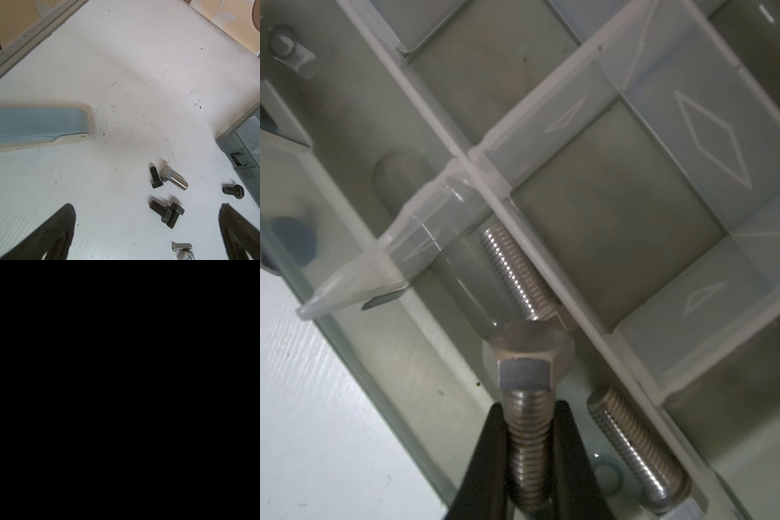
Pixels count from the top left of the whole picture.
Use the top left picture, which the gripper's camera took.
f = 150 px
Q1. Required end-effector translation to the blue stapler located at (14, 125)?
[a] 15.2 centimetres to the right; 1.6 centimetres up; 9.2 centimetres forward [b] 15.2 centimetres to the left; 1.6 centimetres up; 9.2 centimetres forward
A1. b

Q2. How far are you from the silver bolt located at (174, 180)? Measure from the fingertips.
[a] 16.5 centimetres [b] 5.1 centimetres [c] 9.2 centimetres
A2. a

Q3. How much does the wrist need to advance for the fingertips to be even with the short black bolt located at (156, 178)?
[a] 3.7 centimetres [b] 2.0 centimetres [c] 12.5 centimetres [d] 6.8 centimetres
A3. c

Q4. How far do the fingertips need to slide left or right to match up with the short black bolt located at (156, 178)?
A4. 1.7 centimetres to the right

